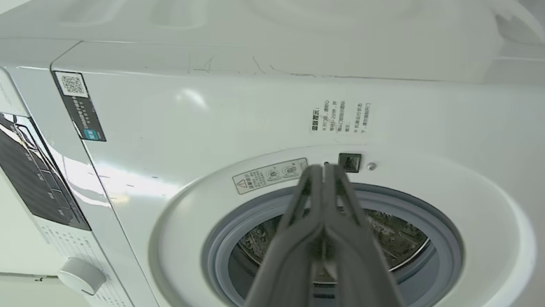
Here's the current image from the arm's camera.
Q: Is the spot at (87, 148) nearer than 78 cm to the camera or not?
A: Yep.
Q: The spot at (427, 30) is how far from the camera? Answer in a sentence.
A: Relative to the camera, the spot at (427, 30) sits at a depth of 35.1 cm.
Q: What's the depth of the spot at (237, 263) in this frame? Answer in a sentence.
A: From where the picture was taken, the spot at (237, 263) is about 52.0 cm away.
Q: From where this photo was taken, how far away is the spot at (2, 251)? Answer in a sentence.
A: The z-distance from the camera to the spot at (2, 251) is 151.7 cm.
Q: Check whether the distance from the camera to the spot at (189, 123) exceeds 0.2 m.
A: Yep.
